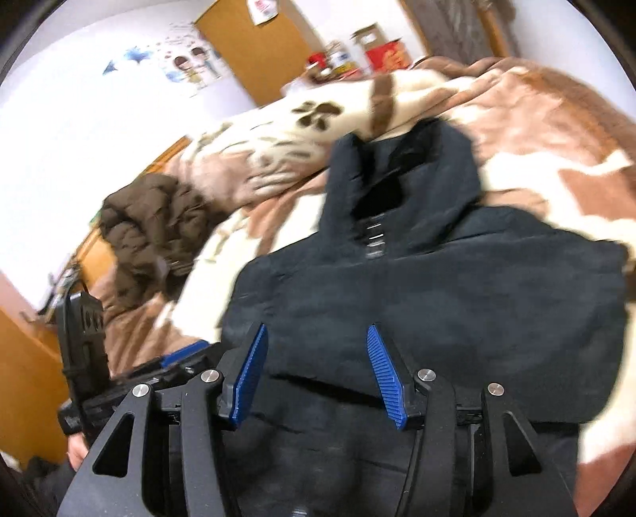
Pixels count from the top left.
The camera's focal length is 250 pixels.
Depth reading at point <387, 219>? Round it.
29 cm.

Ranking point <203, 327> and point <272, 413> by distance from the camera, which comes out farther?
Point <203, 327>.

Find the depth of point <335, 443>. Round it.
18 cm.

I'm wondering how far point <498, 410> is from point <121, 221>. Round it.
96 cm.

